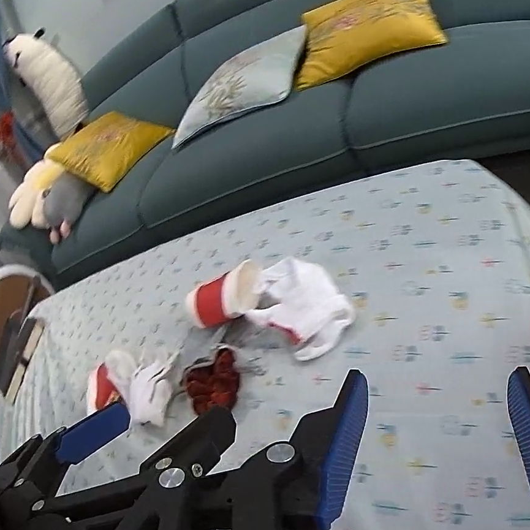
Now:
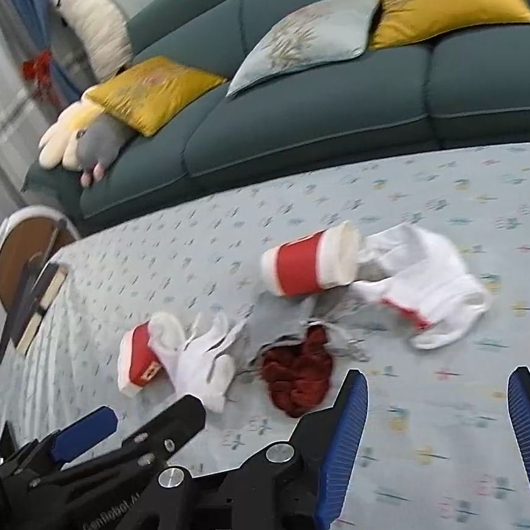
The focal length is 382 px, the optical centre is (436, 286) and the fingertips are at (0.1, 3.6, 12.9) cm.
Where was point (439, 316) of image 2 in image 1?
[311, 332]
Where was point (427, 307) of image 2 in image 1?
[301, 325]
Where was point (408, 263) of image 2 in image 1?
[288, 290]
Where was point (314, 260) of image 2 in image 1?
[220, 296]
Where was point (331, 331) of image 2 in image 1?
[235, 353]
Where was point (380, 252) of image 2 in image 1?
[269, 284]
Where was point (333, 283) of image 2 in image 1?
[235, 314]
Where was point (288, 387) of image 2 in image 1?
[205, 399]
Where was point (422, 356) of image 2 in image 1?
[303, 367]
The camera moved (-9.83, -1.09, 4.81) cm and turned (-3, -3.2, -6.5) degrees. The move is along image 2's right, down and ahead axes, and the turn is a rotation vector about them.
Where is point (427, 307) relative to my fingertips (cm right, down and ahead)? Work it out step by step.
Match in image 1: (301, 325)
Lens distortion: too large to triangulate
Estimated depth ≈ 28.8 cm
Right of the camera = (x − centre x) × depth ÷ focal length = (427 − 436) × 28.8 ÷ 382 = -0.7 cm
Down from the camera = (y − centre y) × depth ÷ focal length = (307 − 286) × 28.8 ÷ 382 = 1.6 cm
Offset = (right, down, depth) − fingertips = (-0.7, 1.6, 28.8) − (0.1, 3.6, 12.9) = (-0.8, -2.0, 15.9) cm
Between the fingers? no
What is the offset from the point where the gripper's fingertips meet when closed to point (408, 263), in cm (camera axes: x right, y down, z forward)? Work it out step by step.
Match in image 1: (288, 290)
Lens distortion: too large to triangulate
Estimated depth ≈ 31.0 cm
Right of the camera = (x − centre x) × depth ÷ focal length = (408 − 436) × 31.0 ÷ 382 = -2.3 cm
Down from the camera = (y − centre y) × depth ÷ focal length = (263 − 286) × 31.0 ÷ 382 = -1.9 cm
Offset = (right, down, depth) − fingertips = (-2.3, -1.9, 31.0) − (0.1, 3.6, 12.9) = (-2.4, -5.5, 18.1) cm
Between the fingers? no
